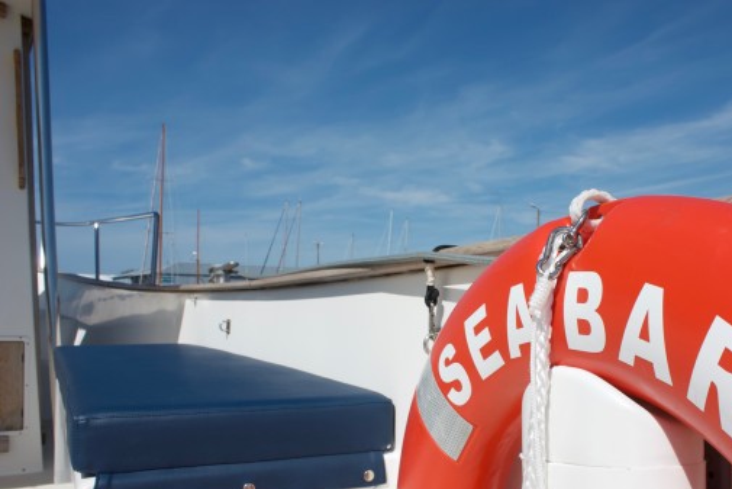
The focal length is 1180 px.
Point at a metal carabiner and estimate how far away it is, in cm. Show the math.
Location: (561, 247)
Edges: (541, 274), (587, 211)
Size in the image = √((587 − 541)² + (274 − 211)²) = 78 px
Real size ≈ 9.0 cm
Depth = focal length × real size ÷ size in the image = 1180 × 9.0 ÷ 78 = 136.2 cm
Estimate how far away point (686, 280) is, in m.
1.300
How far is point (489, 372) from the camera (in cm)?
140.6
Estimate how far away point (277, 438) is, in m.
1.550
